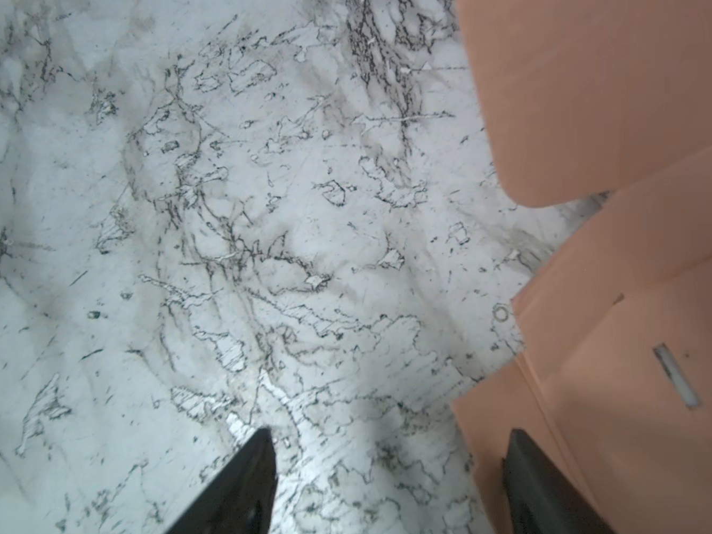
Tell me whether the cardboard @ (612, 23) is above or below the gripper axis in the wrist view, and how far.
A: up: 9.4 centimeters
B: down: 9.4 centimeters
A: up: 9.4 centimeters
I need to center on the cardboard @ (612, 23). Shift left or right?
A: left
B: right
B: right
What advance is still needed to bring the fingertips level with the cardboard @ (612, 23)?
2.3 centimeters
